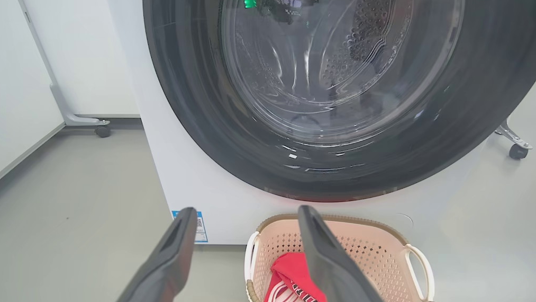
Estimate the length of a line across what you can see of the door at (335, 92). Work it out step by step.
Physical span ≈ 42.4 cm
Edges: (163, 92), (527, 92)
Span in the image = 527 - 163 = 364 px
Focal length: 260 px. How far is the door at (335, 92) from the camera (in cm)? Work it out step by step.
Distance = focal length * physical span / span in the image = 260 * 42.4 / 364 = 30.3 cm
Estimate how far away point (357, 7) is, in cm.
33.8
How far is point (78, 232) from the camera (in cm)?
66.2
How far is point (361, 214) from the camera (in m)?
0.51
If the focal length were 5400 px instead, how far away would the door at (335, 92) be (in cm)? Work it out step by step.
Distance = focal length * physical span / span in the image = 5400 * 42.4 / 364 = 629.0 cm
